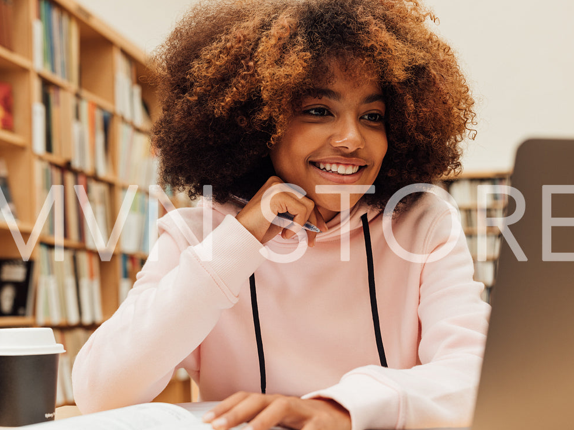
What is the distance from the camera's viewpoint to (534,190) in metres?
0.40

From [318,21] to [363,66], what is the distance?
122 mm

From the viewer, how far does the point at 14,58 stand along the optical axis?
9.78 feet

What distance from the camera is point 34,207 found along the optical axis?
3.10 meters

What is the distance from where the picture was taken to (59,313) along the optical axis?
129 inches

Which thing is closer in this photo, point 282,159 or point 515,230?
point 515,230

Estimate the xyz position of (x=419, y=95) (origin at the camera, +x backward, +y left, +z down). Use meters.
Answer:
(-1.23, -0.23, -0.21)

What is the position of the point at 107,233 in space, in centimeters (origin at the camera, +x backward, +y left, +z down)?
(-376, 97, 10)

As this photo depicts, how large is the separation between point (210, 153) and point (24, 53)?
2.21 m

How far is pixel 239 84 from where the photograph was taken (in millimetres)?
1161

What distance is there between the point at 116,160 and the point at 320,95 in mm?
2909

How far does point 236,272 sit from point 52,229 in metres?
2.52

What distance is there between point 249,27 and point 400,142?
1.11ft

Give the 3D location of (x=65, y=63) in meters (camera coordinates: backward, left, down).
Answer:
(-3.45, 1.10, -0.75)

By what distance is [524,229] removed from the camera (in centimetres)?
40

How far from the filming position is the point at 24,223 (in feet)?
10.1

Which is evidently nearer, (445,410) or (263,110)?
(445,410)

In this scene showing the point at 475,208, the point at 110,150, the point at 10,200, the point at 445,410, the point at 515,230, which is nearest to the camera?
the point at 515,230

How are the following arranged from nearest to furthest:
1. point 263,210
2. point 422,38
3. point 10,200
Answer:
point 263,210 < point 422,38 < point 10,200

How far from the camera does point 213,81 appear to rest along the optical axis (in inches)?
47.3

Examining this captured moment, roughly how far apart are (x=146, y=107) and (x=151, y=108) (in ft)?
0.26

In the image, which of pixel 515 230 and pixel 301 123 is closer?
pixel 515 230

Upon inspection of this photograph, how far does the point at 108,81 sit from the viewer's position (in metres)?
3.90
